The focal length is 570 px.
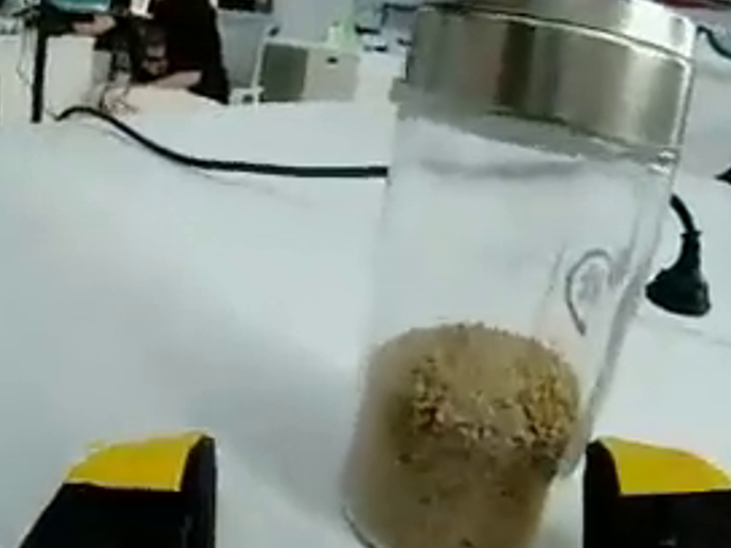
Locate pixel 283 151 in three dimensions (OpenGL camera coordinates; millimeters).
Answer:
(-74, 108, -498)

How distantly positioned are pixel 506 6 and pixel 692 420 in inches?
6.74

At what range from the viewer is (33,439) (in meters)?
0.134

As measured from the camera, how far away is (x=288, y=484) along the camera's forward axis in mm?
141

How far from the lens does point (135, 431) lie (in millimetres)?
148

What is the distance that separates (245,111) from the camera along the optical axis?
66.8 centimetres

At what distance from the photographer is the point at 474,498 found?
106 millimetres

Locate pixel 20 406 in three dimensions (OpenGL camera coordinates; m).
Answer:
(-0.102, -0.043, -0.144)

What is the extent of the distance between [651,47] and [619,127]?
0.046 feet

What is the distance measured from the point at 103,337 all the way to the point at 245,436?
0.070 metres

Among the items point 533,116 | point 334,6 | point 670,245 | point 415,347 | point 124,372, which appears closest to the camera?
point 533,116

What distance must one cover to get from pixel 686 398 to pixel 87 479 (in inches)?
7.91

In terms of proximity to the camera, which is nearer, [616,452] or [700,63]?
[616,452]

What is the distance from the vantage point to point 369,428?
117 millimetres

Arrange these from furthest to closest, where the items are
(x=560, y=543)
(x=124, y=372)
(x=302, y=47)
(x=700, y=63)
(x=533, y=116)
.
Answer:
(x=302, y=47) → (x=700, y=63) → (x=124, y=372) → (x=560, y=543) → (x=533, y=116)

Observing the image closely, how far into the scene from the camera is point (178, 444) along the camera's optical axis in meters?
0.101

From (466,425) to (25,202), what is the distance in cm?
29.2

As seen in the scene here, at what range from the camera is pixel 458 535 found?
0.111 meters

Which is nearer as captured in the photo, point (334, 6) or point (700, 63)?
point (700, 63)

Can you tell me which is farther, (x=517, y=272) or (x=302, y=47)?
(x=302, y=47)

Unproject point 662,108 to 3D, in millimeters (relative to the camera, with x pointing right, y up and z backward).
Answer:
(47, 25, -79)

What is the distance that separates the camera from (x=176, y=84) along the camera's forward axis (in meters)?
1.961

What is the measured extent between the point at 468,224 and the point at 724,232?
470 mm
